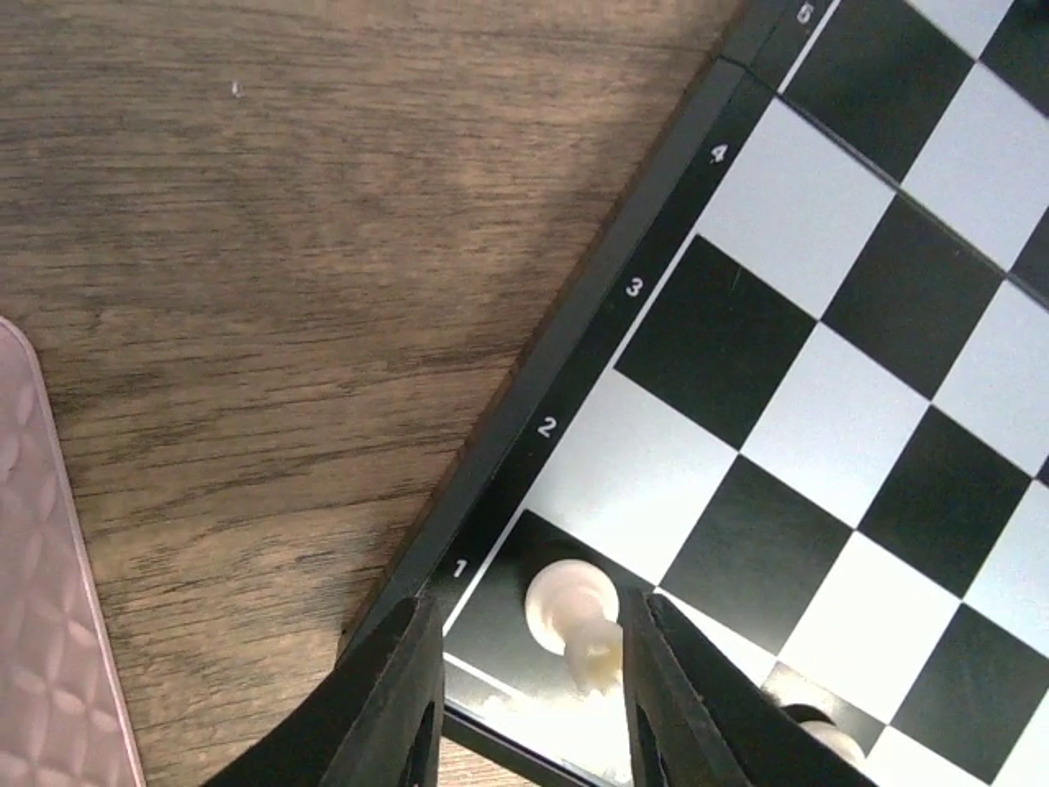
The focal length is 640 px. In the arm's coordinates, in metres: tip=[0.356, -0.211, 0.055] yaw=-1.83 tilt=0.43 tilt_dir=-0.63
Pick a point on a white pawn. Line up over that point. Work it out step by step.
White pawn: pixel (569, 599)
Spot straight below the gripper: (509, 574)
Offset right in the image ≈ 0.010 m
Offset up in the image ≈ -0.003 m
Image right, in the arm's axes = (cos(yaw), sin(yaw)) = (cos(-1.83), sin(-1.83)) = (-0.256, -0.967)
Image up, in the arm's axes = (-sin(yaw), cos(yaw)) = (0.967, -0.256)
Move = offset right × image right + offset up × image up = 0.010 × (-0.256, -0.967) + (-0.003) × (0.967, -0.256) = (-0.005, -0.009) m
Target = tip + move = (0.356, -0.211) + (-0.005, -0.009) = (0.351, -0.220) m
Distance to move = √((-0.005)² + (-0.009)²) = 0.010 m
Lined up already (within 0.02 m)? 0.010 < 0.02, so yes
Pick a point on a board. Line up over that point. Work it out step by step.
Board: pixel (774, 413)
Spot straight below the gripper: (509, 574)
Offset right in the image ≈ 0.054 m
Offset up in the image ≈ 0.030 m
Image right, in the arm's axes = (cos(yaw), sin(yaw)) = (cos(-1.83), sin(-1.83)) = (-0.256, -0.967)
Image up, in the arm's axes = (-sin(yaw), cos(yaw)) = (0.967, -0.256)
Move = offset right × image right + offset up × image up = 0.054 × (-0.256, -0.967) + 0.030 × (0.967, -0.256) = (0.015, -0.060) m
Target = tip + move = (0.356, -0.211) + (0.015, -0.060) = (0.371, -0.271) m
Distance to move = √(0.015² + (-0.060)²) = 0.062 m
Lined up already (within 0.02 m)? 0.062 ≥ 0.02, so no
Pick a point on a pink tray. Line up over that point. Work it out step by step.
Pink tray: pixel (63, 714)
Spot straight below the gripper: (509, 574)
Offset right in the image ≈ -0.078 m
Offset up in the image ≈ -0.020 m
Image right, in the arm's axes = (cos(yaw), sin(yaw)) = (cos(-1.83), sin(-1.83)) = (-0.256, -0.967)
Image up, in the arm's axes = (-sin(yaw), cos(yaw)) = (0.967, -0.256)
Move = offset right × image right + offset up × image up = -0.078 × (-0.256, -0.967) + (-0.020) × (0.967, -0.256) = (0.001, 0.081) m
Target = tip + move = (0.356, -0.211) + (0.001, 0.081) = (0.357, -0.130) m
Distance to move = √(0.001² + 0.081²) = 0.081 m
Lined up already (within 0.02 m)? 0.081 ≥ 0.02, so no
